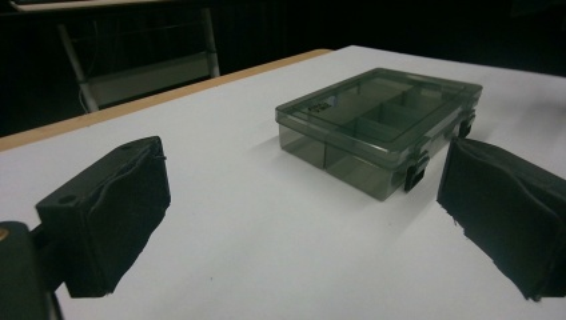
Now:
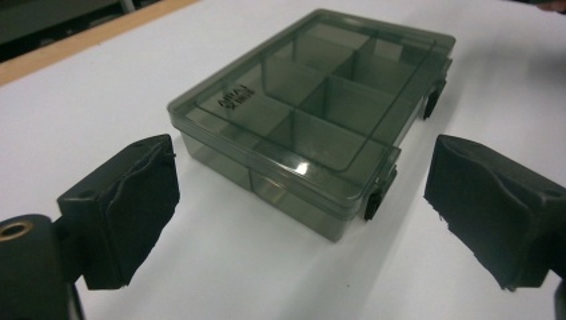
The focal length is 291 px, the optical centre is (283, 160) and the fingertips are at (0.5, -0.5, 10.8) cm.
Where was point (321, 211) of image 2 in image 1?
[372, 164]
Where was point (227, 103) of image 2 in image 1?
[314, 109]
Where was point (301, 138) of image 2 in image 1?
[361, 129]
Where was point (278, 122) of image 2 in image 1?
[347, 120]
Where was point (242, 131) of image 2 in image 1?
[324, 122]
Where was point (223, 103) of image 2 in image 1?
[311, 109]
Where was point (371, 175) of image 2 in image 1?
[409, 144]
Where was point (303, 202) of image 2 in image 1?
[360, 159]
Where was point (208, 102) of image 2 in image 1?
[302, 108]
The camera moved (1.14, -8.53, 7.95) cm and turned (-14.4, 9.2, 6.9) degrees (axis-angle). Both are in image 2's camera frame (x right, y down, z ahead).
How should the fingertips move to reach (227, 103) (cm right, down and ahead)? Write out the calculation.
Same point in image 1: (314, 109)
Lens distortion: small
With the camera's turn undone = (314, 109) rotated by (14.4, -9.2, -6.9) degrees = (256, 28)
Shift in y = 28 − 103 = -75 px
Pixels from centre = 28 − 160 = -132 px
Depth = (focal length × move down − pixels from centre × move ahead) ÷ shift = (291 × (-8.53) − (-132) × 7.95) ÷ (-75) = (-2482.23 − (-1049.4)) ÷ (-75) = -1432.83 ÷ (-75) = 19.1 cm
Right of the camera = (x − centre x) × depth ÷ focal length = (227 − 283) × 19.1 ÷ 291 = -3.7 cm
Down from the camera = (y − centre y) × depth ÷ focal length = (103 − 160) × 19.1 ÷ 291 = -3.7 cm
From the fingertips = (right, down, depth) − fingertips = (-3.7, -3.7, 19.1) − (0.5, -0.5, 10.8) = (-4.2, -3.2, 8.3) cm
Would the fingertips close on that exact spot? no
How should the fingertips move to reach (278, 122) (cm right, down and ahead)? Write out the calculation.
Same point in image 1: (347, 120)
Lens distortion: small
With the camera's turn undone = (347, 120) rotated by (14.4, -9.2, -6.9) degrees = (292, 38)
Shift in y = 38 − 122 = -84 px
Pixels from centre = 38 − 160 = -122 px
Depth = (focal length × move down − pixels from centre × move ahead) ÷ shift = (291 × (-8.53) − (-122) × 7.95) ÷ (-84) = (-2482.23 − (-969.9)) ÷ (-84) = -1512.33 ÷ (-84) = 18.0 cm
Right of the camera = (x − centre x) × depth ÷ focal length = (278 − 283) × 18.0 ÷ 291 = -0.3 cm
Down from the camera = (y − centre y) × depth ÷ focal length = (122 − 160) × 18.0 ÷ 291 = -2.4 cm
From the fingertips = (right, down, depth) − fingertips = (-0.3, -2.4, 18.0) − (0.5, -0.5, 10.8) = (-0.8, -1.9, 7.2) cm
Would the fingertips close on that exact spot? no
